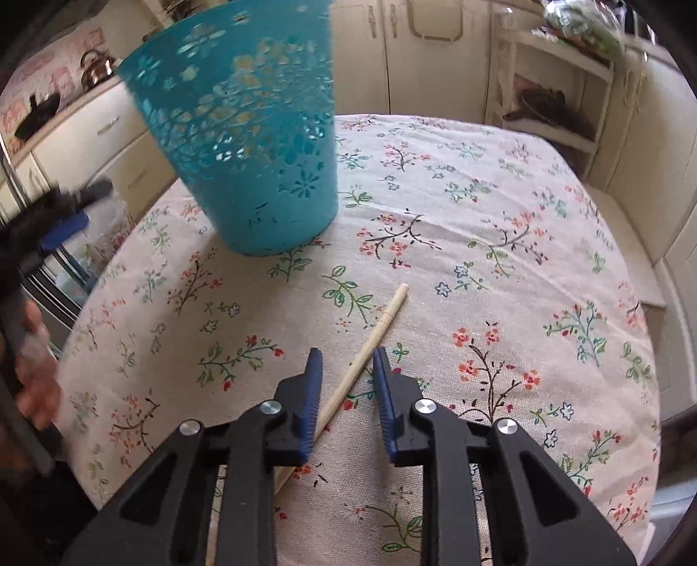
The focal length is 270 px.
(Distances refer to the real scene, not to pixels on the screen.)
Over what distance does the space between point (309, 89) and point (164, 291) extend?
17.2 cm

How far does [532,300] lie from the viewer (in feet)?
0.438

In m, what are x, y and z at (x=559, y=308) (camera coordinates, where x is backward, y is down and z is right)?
(-0.127, 0.010, 0.129)

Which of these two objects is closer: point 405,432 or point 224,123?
point 405,432

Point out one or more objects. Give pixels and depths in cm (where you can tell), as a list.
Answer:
- white shelf rack [553,87]
- teal perforated basket [252,144]: 11.1 cm
- floral tablecloth [500,270]: 15.0 cm

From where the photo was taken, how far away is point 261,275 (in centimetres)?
17.1

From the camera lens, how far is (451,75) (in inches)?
25.69

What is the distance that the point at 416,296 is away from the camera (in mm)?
147

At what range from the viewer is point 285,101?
0.101 m

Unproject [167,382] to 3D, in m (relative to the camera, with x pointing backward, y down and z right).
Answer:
(-0.129, 0.055, -0.111)

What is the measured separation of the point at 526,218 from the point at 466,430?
18.0 centimetres

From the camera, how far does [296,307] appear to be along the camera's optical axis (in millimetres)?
153

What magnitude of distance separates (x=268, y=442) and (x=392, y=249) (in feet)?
0.444

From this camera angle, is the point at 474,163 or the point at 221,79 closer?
the point at 221,79

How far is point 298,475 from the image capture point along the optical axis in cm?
9.8

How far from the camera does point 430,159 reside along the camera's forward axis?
23.1 centimetres

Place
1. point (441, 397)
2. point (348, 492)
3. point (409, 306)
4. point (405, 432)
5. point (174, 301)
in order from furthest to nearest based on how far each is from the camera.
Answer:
1. point (174, 301)
2. point (409, 306)
3. point (441, 397)
4. point (348, 492)
5. point (405, 432)

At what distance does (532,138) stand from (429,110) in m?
0.718
